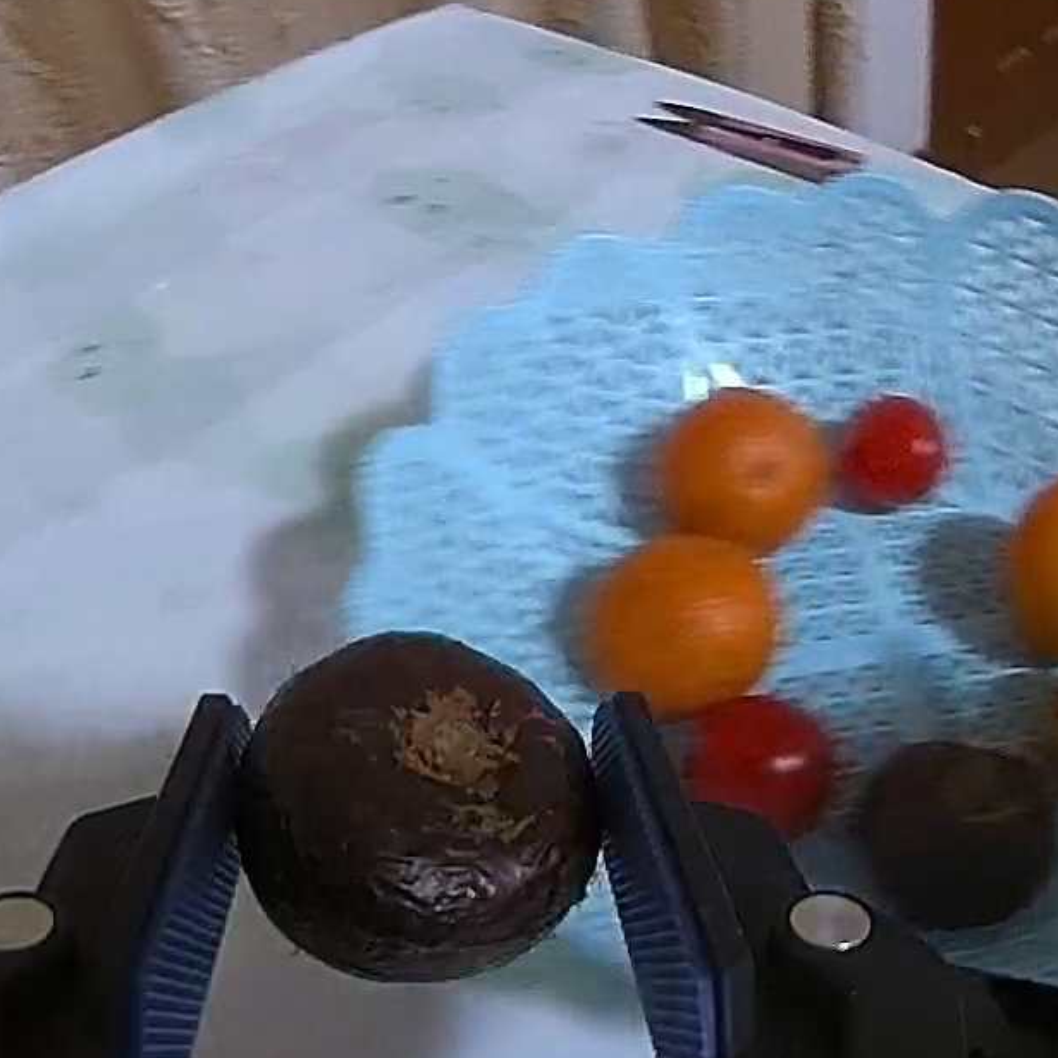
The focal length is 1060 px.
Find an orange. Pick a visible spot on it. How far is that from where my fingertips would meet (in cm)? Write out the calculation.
Where the fingertips would meet: pixel (419, 722), depth ≈ 13.1 cm
Orange: pixel (685, 608), depth ≈ 19.3 cm
Forward = object depth − fingertip depth = 19.3 − 13.1 = 6.2 cm
Right of the fingertips ≈ 5.0 cm
Down from the fingertips ≈ -0.4 cm
Straight-line distance = √(forward² + right² + down²) = √(6.2² + 5.0² + (-0.4)²) = 8.0 cm
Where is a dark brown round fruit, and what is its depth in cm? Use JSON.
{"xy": [417, 793], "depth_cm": 10.0}
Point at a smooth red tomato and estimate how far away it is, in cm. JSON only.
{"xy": [761, 756], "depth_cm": 17.5}
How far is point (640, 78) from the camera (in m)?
0.441
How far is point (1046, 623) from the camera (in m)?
0.186
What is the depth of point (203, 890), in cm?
9.1
